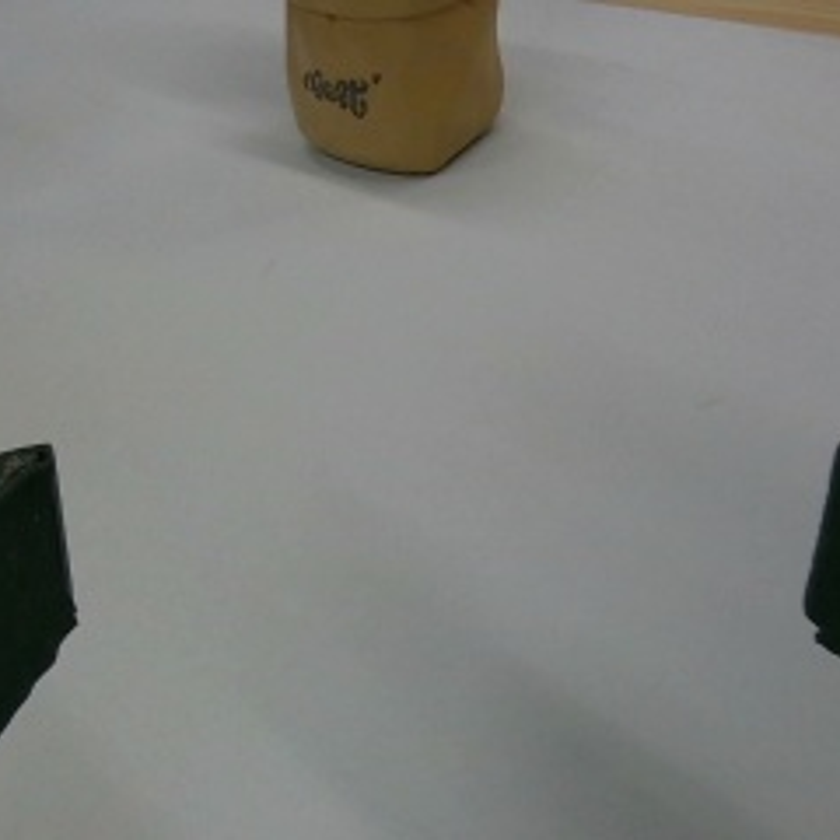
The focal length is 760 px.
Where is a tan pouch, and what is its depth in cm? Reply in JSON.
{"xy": [390, 61], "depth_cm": 25.9}
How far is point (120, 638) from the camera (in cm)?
17.0
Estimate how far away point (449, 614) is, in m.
0.163
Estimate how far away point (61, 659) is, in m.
0.169
